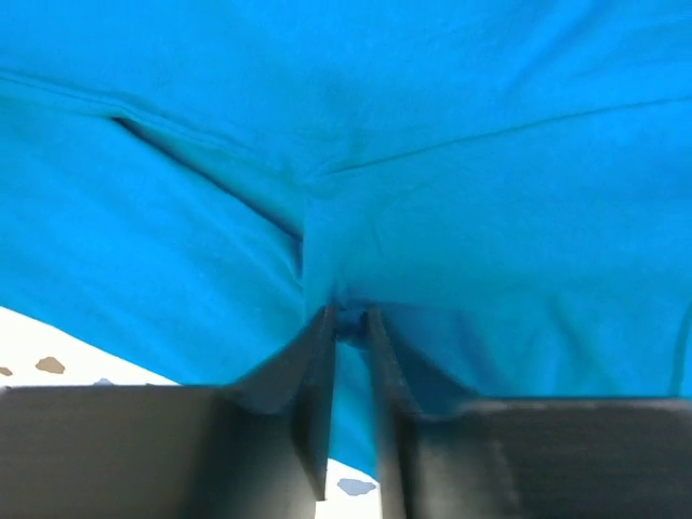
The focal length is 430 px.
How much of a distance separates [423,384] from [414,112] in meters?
0.10

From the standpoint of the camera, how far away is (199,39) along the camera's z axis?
5.96 inches

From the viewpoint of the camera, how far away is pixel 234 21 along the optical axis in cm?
14.7

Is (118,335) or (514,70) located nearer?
(514,70)

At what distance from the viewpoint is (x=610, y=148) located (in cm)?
13.8

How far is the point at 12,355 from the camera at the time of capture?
0.726 ft

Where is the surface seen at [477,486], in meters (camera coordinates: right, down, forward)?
(0.009, 0.017, 0.032)

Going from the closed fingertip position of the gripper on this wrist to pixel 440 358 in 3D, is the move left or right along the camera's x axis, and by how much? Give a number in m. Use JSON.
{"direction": "right", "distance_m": 0.035}

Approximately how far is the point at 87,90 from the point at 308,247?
10.7 centimetres

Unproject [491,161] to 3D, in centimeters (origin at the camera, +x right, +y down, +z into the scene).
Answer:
(4.7, -3.6, 14.7)

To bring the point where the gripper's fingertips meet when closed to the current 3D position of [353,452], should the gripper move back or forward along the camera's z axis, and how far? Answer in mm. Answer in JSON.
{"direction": "forward", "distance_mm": 34}

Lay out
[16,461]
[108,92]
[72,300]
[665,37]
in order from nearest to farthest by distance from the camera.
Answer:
[16,461] → [665,37] → [108,92] → [72,300]

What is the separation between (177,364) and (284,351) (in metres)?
0.12

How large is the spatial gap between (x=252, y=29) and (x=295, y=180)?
0.05 m

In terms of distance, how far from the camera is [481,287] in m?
0.16

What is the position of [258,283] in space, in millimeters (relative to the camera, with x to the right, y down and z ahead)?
(-40, 7, 176)

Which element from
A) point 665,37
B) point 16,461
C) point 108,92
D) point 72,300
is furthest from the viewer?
point 72,300

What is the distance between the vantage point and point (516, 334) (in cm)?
16.2

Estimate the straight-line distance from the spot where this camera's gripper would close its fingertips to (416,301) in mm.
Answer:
30

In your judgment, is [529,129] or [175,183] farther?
[175,183]

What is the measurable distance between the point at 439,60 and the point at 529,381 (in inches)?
4.83

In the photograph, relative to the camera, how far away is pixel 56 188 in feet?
0.59

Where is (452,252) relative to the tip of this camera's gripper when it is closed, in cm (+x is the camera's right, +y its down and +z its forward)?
(3.7, -2.3, 0.7)

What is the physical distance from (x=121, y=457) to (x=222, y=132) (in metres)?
0.15

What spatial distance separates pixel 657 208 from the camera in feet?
0.46

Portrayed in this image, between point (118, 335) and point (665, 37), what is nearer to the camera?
point (665, 37)

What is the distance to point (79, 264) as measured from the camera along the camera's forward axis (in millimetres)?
190
